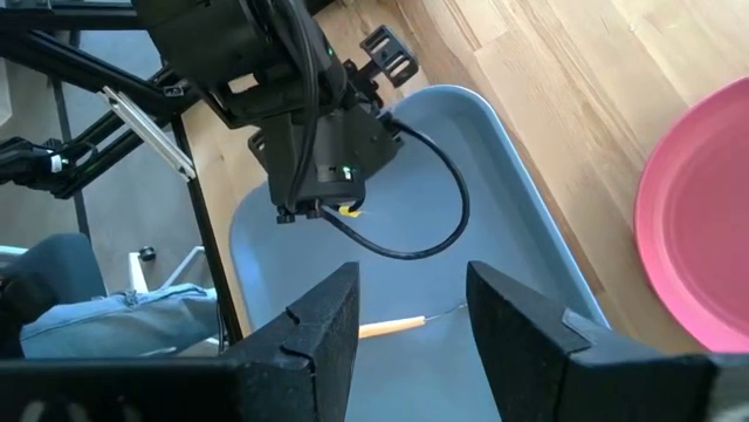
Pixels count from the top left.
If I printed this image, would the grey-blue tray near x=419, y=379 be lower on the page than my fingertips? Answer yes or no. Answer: Yes
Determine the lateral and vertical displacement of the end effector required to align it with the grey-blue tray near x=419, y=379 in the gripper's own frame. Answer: Right 1 inch; down 10 inches
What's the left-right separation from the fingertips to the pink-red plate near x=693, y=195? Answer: Right 10 inches
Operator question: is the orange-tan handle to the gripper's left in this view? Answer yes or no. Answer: Yes
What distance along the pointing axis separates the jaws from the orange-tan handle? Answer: About 10 inches
